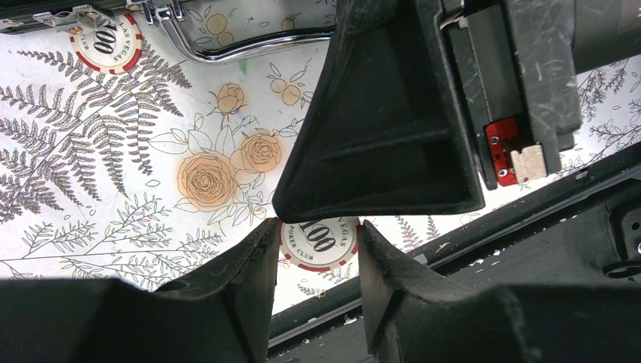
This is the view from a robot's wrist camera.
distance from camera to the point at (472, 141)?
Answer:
Roughly 0.090 metres
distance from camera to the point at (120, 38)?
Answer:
Roughly 0.191 metres
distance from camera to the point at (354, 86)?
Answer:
Roughly 0.106 metres
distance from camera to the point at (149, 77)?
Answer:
Roughly 0.201 metres
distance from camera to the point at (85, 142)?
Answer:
Roughly 0.207 metres
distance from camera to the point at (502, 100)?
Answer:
Roughly 0.083 metres
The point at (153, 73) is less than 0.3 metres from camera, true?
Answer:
Yes
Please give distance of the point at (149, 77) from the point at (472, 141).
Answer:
Roughly 0.194 metres
